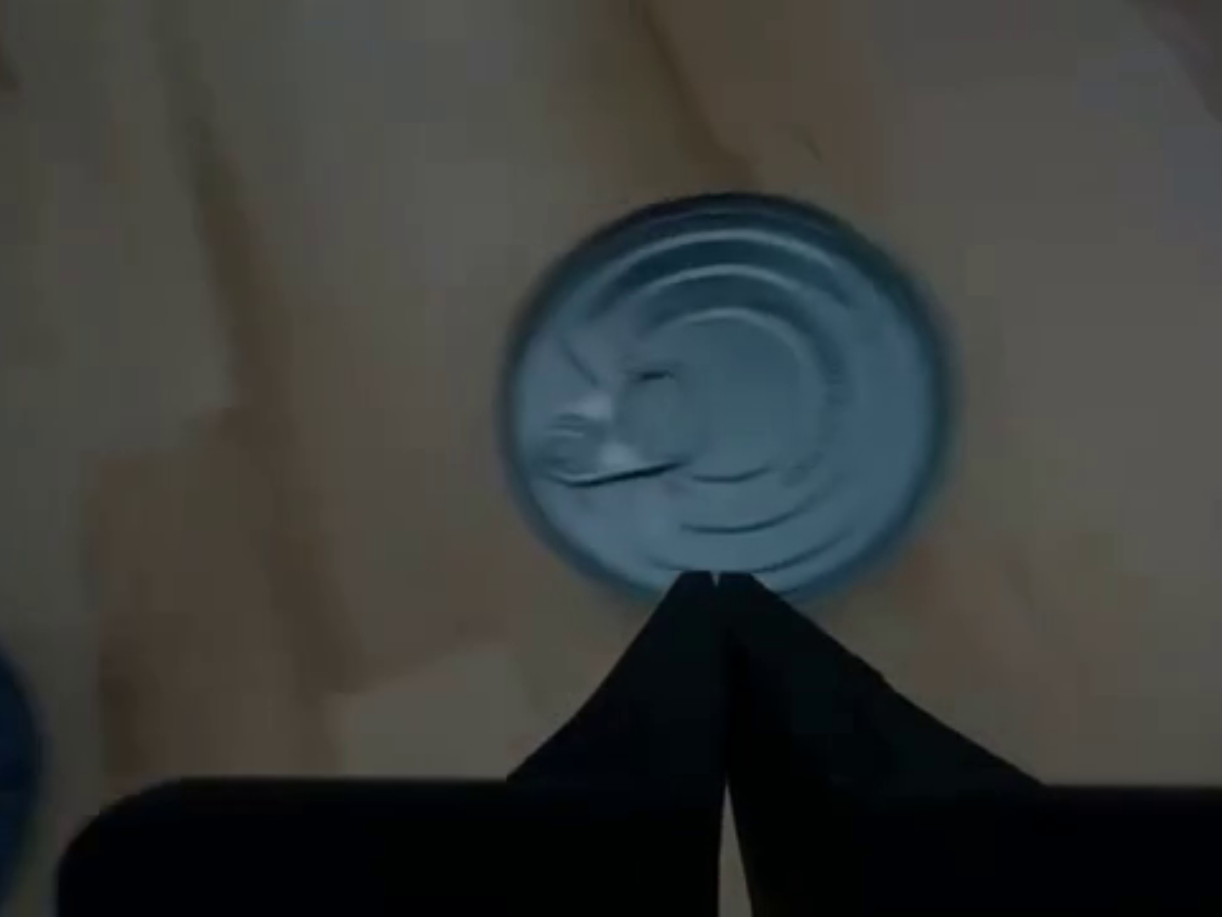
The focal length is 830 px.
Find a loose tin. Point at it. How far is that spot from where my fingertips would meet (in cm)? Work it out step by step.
Where the fingertips would meet: at (713, 604), depth ≈ 10.9 cm
Loose tin: at (724, 403), depth ≈ 18.3 cm
Forward = object depth - fingertip depth = 18.3 - 10.9 = 7.4 cm
Right of the fingertips ≈ 0.9 cm
Down from the fingertips ≈ -3.2 cm
Distance = sqrt(forward^2 + right^2 + down^2) = sqrt(7.4^2 + 0.9^2 + (-3.2)^2) = 8.1 cm
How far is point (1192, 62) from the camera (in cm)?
20.0
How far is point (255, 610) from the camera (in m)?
0.185
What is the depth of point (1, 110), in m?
0.247
